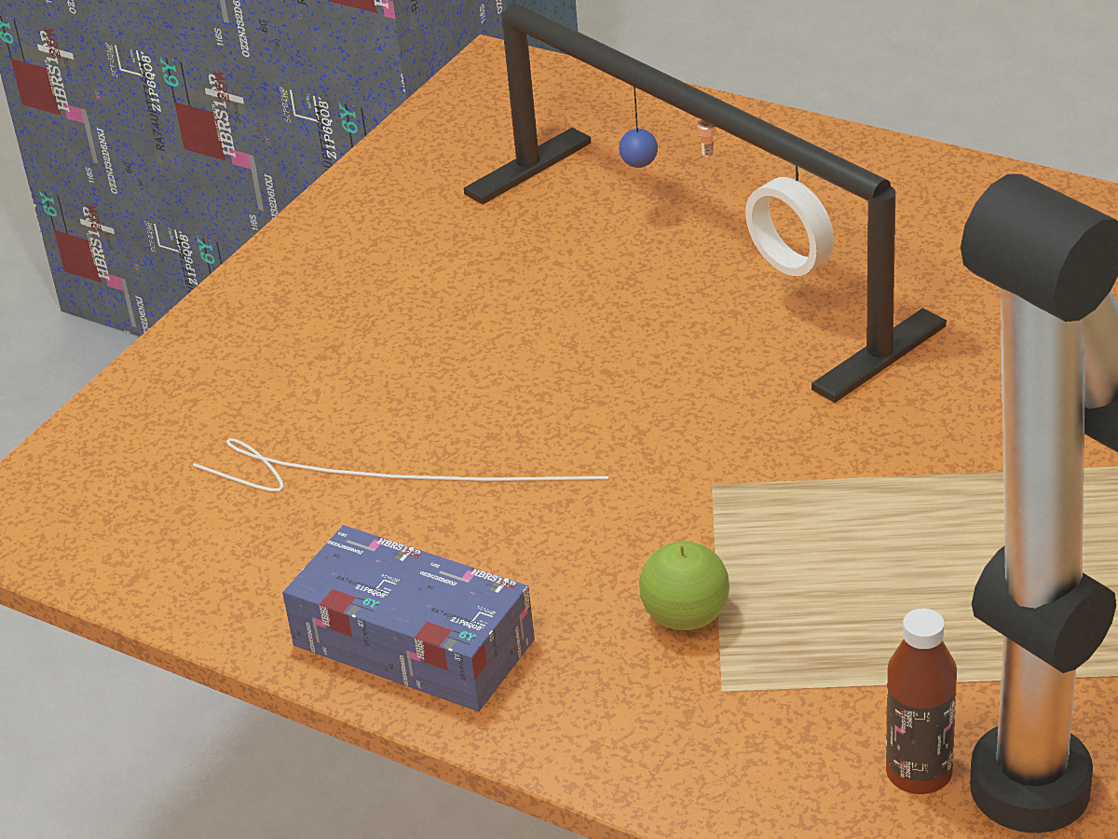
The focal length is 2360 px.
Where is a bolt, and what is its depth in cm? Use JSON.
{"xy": [706, 137], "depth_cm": 230.0}
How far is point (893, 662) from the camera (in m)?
1.789
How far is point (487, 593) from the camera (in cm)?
196.5
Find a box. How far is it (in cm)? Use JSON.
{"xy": [410, 616], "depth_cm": 195.0}
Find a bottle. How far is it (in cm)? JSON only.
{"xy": [920, 707], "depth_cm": 178.3}
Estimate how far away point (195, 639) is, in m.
2.040
